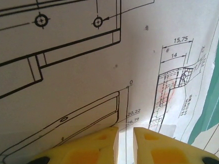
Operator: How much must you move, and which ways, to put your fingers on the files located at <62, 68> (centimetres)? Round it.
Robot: left: 2, up: 5, back: 2
